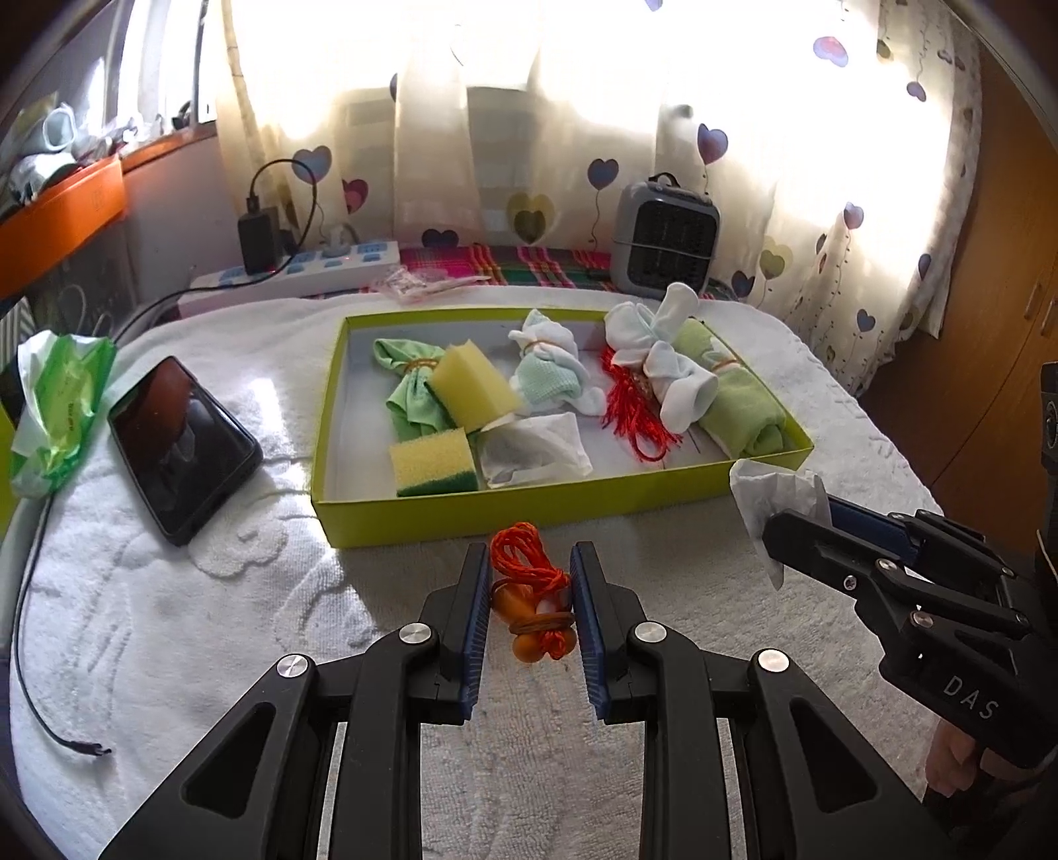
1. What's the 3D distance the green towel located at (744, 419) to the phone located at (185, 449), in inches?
12.8 in
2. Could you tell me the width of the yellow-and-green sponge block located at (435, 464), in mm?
33 mm
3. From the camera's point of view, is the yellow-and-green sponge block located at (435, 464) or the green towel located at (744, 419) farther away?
The green towel
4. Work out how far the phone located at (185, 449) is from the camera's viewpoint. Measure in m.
0.172 m
